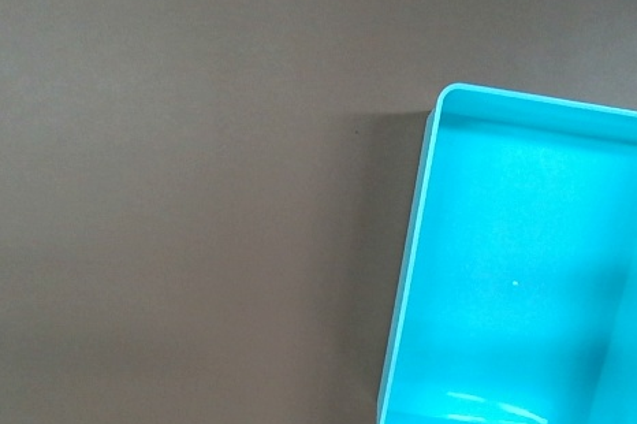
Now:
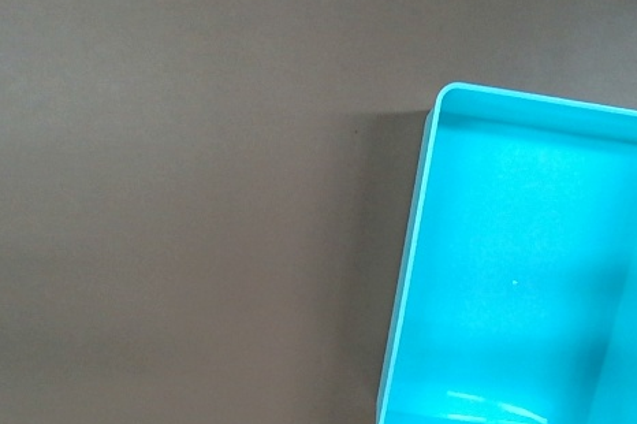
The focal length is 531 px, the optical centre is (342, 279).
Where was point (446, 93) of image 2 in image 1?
[447, 94]
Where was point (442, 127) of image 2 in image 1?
[443, 128]
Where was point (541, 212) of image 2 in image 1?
[542, 213]
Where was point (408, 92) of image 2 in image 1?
[409, 93]
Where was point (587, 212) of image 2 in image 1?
[587, 213]
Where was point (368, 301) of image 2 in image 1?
[369, 302]
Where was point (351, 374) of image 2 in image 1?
[352, 374]
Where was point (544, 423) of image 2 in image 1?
[544, 423]
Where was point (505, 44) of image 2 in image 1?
[506, 45]
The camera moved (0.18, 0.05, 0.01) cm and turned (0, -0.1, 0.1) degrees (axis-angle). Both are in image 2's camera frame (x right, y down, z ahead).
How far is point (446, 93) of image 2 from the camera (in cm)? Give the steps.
Match in image 1: (447, 94)
Lens distortion: small
Without the rotation = (447, 94) rotated by (0, 0.1, -0.1) degrees = (448, 94)
Disparity in x = 448 − 446 = 2 px, too small to triangulate
Estimated depth ≈ 40.4 cm
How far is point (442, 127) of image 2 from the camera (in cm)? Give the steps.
Match in image 1: (443, 128)
Lens distortion: small
Without the rotation = (443, 128) rotated by (0, 0.1, -0.1) degrees = (444, 128)
Disparity in x = 444 − 442 = 2 px, too small to triangulate
Estimated depth ≈ 48.4 cm
